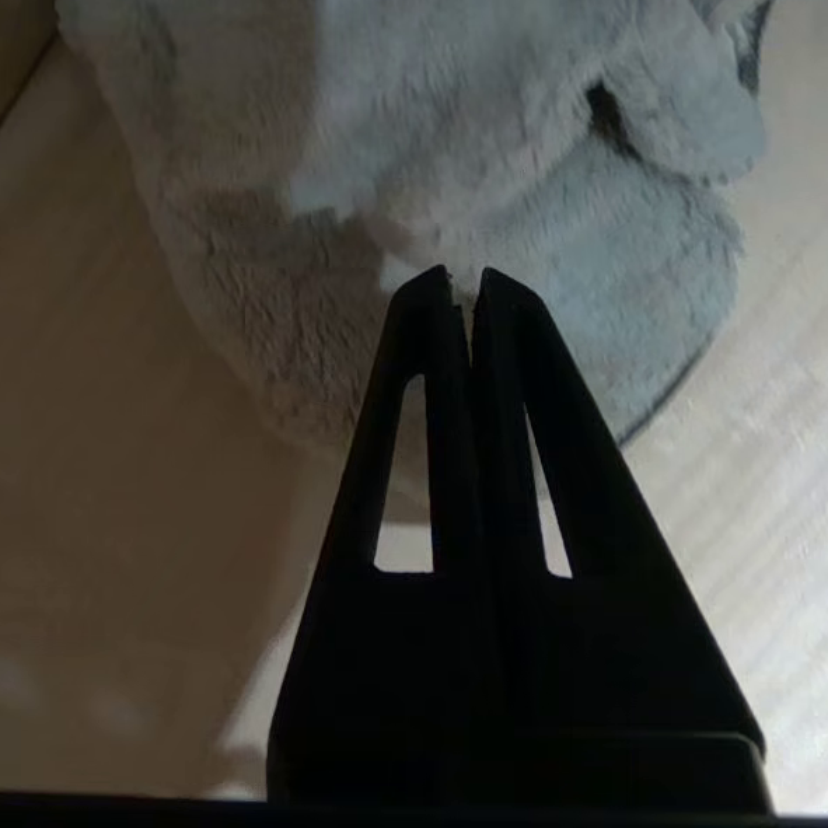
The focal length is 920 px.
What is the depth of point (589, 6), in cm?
14.2
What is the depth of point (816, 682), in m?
0.216
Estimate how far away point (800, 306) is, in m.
0.206
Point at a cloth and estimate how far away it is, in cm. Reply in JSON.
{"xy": [408, 86], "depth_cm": 14.4}
